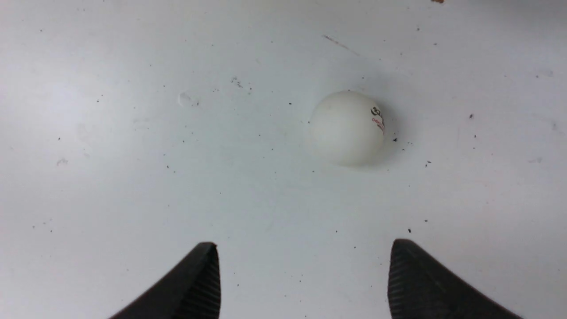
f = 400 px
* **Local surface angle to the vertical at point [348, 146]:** 55 degrees
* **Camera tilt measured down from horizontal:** 90 degrees
